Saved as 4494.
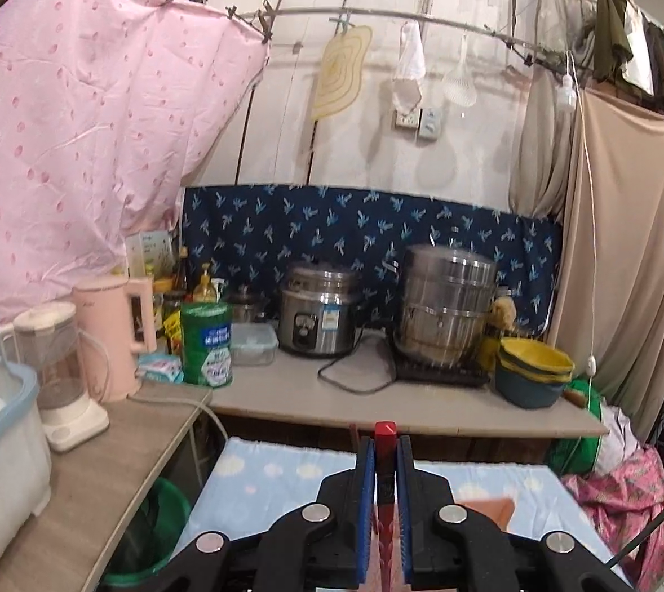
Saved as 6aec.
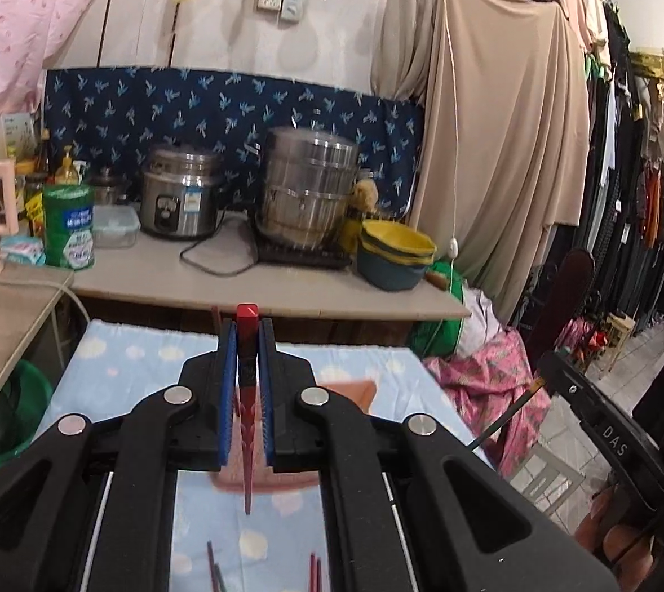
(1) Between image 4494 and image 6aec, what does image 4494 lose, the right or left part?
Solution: right
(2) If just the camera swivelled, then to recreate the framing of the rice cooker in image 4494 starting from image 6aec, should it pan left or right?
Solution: left
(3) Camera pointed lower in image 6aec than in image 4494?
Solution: yes
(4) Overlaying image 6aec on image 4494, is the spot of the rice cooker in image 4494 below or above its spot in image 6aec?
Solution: below
